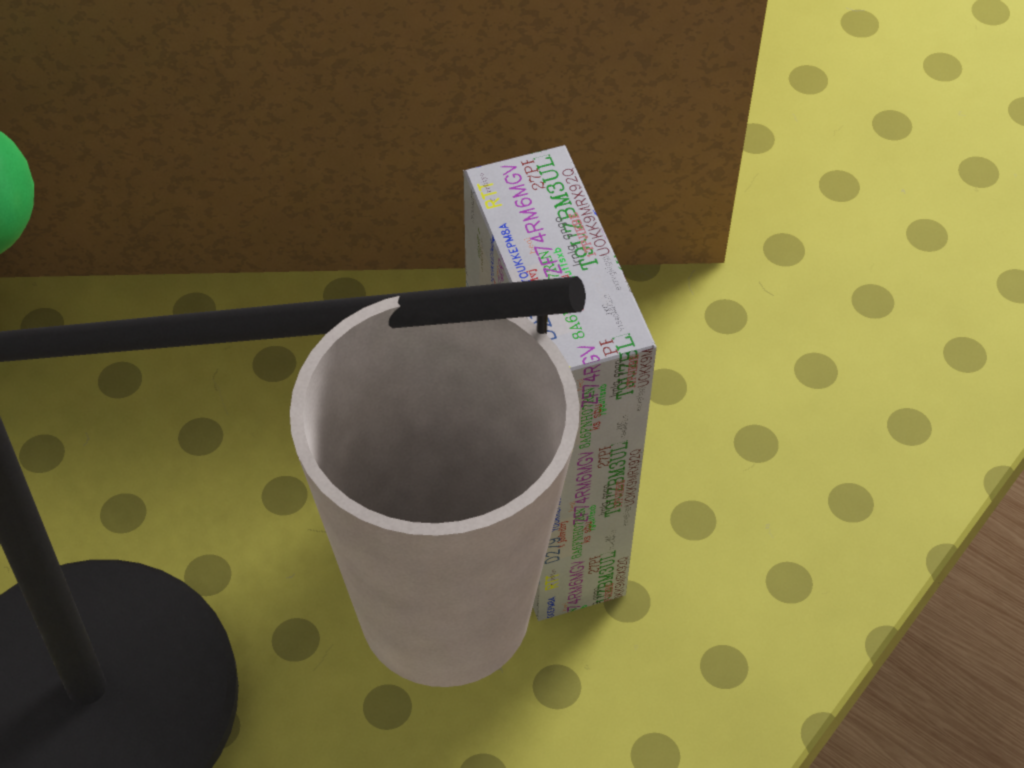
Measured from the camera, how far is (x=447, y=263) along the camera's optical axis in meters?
0.84

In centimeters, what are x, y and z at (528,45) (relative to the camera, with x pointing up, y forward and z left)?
(12.9, 73.1, -0.6)

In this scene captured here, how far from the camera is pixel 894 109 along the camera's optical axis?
90.0 cm

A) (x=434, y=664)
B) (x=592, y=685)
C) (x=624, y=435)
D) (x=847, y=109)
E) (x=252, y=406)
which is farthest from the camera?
(x=847, y=109)

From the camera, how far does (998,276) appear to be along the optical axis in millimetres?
847

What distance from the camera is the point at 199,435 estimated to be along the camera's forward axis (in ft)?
2.62

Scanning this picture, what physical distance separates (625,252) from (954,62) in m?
0.20

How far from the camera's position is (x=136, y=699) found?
71.8 centimetres

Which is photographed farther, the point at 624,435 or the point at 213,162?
the point at 213,162

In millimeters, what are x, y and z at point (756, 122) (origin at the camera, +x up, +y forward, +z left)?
(122, 895, -114)

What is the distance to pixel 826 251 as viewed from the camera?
854 mm

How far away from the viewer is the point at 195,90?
74.6 centimetres

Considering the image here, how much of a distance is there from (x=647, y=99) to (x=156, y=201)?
21.0 cm

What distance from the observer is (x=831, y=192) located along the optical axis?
0.87 meters

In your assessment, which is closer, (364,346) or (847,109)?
(364,346)

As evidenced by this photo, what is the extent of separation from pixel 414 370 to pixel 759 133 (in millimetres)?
453

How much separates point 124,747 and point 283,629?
78 mm
